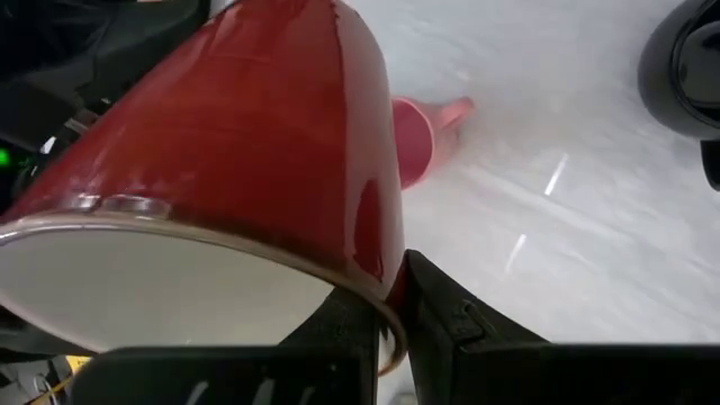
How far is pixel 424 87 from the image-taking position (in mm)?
402

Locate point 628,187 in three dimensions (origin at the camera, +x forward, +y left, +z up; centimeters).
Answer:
(32.3, -23.8, 1.7)

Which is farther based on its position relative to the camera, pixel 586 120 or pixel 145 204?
pixel 586 120

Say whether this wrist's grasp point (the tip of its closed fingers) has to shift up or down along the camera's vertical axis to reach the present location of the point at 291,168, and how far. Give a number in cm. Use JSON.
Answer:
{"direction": "up", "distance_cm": 2.7}

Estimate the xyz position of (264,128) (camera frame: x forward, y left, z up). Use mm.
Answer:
(83, 22, 18)

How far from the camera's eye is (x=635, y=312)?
342 millimetres

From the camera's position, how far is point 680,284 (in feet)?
1.045

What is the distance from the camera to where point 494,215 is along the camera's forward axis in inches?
15.49

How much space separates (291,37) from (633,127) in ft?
1.077

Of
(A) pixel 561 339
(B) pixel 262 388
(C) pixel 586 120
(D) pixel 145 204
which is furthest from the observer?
(A) pixel 561 339

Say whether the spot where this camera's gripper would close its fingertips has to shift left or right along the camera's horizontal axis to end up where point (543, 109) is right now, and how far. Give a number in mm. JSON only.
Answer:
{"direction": "right", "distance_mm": 162}

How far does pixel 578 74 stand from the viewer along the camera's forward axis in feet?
1.063

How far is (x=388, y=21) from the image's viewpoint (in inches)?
16.04

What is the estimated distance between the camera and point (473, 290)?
1.398ft

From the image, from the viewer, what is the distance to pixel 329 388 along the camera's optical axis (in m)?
0.036

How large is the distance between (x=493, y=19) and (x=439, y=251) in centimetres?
25.3

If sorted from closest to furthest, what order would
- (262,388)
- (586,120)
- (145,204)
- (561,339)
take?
(262,388)
(145,204)
(586,120)
(561,339)

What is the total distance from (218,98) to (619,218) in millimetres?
367

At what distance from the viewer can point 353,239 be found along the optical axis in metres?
0.080

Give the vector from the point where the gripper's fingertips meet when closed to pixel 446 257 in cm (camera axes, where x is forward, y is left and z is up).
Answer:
(32.6, -8.9, -4.2)

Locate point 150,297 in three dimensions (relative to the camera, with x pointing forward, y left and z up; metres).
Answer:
(0.126, 0.074, -0.032)

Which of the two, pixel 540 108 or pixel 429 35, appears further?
pixel 429 35

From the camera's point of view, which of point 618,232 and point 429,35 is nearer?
point 618,232

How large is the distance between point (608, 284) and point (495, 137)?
0.587 ft

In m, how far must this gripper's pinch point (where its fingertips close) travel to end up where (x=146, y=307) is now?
0.089

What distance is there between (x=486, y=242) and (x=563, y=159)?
0.117 m

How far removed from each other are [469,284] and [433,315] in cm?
37.9
